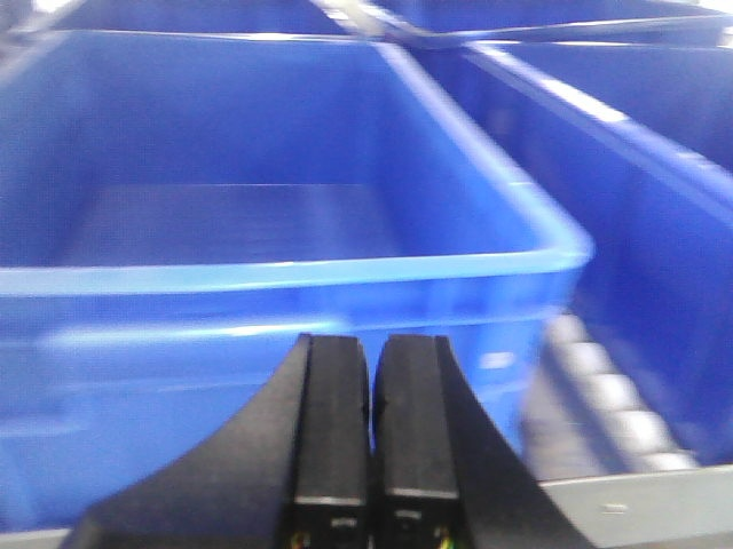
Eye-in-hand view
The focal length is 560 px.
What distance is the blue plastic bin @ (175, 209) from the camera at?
approx. 56.7 cm
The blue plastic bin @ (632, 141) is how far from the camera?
approx. 39.2 cm
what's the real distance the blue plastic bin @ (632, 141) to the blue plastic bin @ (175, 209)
approx. 41.1 cm
